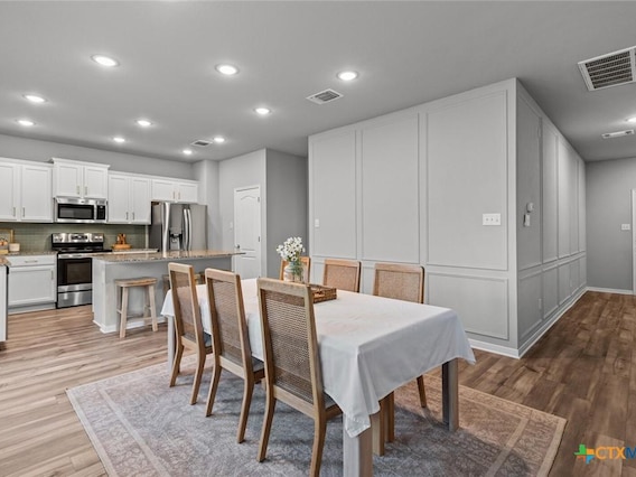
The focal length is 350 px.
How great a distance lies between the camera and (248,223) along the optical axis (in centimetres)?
651

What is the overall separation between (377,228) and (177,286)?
258 centimetres

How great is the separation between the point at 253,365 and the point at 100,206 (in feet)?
16.8

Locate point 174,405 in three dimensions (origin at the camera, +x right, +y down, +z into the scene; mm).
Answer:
(-994, 1156, 2417)

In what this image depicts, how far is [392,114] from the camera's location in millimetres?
4238

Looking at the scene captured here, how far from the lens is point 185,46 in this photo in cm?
272

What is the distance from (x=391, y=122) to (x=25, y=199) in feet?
17.6

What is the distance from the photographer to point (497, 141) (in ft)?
11.2

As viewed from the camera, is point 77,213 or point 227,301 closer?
point 227,301

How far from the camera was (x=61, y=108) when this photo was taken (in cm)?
404

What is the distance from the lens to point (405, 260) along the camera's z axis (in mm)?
4158

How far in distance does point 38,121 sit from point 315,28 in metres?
4.15

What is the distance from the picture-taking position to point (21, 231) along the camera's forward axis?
541cm

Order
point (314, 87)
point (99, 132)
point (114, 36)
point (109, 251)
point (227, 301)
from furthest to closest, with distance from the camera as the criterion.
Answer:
point (109, 251) > point (99, 132) > point (314, 87) > point (114, 36) > point (227, 301)

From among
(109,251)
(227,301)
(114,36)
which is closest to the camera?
(227,301)

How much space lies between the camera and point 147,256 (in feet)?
14.0

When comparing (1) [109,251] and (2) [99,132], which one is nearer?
(2) [99,132]

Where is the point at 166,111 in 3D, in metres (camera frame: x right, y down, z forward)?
(-1.82, -1.52, 4.20)

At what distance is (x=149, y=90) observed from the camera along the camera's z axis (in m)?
3.55

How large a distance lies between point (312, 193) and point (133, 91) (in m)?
2.58

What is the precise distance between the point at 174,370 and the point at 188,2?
102 inches

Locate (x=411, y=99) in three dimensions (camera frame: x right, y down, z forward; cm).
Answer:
(101, -150, 382)

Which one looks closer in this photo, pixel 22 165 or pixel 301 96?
pixel 301 96
